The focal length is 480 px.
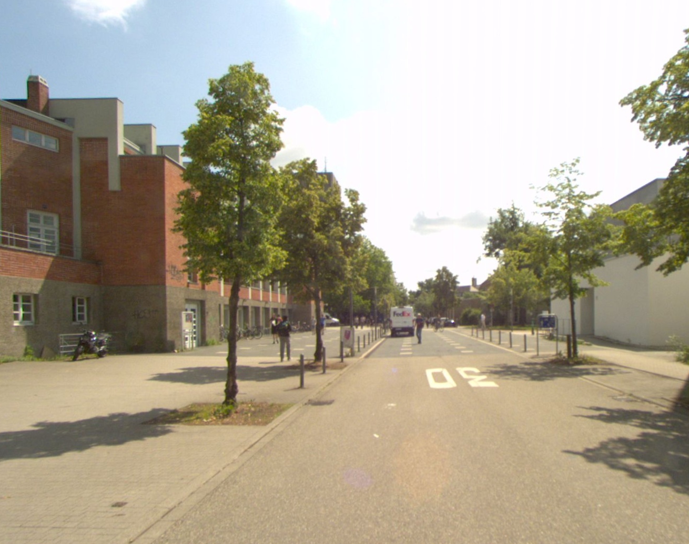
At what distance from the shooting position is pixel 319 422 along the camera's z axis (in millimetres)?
7898

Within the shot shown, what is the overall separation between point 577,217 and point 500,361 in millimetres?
5733

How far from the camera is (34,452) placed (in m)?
6.66

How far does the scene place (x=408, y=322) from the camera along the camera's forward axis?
3934 centimetres

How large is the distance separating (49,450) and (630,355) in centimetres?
1803

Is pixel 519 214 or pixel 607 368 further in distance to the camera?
pixel 519 214

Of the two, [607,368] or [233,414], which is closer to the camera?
[233,414]

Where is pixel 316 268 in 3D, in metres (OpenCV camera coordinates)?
(-0.77, -0.06, 16.62)

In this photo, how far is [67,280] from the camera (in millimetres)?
21463

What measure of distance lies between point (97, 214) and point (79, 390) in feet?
45.4

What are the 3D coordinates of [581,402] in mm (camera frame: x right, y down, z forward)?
(4759, 2583, 8749)

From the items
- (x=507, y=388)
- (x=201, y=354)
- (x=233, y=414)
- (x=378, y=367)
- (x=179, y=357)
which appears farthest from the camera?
(x=201, y=354)

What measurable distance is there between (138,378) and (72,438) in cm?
716

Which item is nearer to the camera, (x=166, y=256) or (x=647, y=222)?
(x=647, y=222)

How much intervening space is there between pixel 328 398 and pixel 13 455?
5482mm

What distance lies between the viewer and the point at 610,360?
15634 mm

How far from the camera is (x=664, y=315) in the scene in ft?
63.2

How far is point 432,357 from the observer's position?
19844 millimetres

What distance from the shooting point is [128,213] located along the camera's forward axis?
24445mm

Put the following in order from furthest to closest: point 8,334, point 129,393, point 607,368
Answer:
point 8,334 > point 607,368 > point 129,393

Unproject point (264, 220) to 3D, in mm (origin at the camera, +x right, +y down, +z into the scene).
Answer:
(-1266, -844, 8640)

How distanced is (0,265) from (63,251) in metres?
5.20

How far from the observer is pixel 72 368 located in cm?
1696
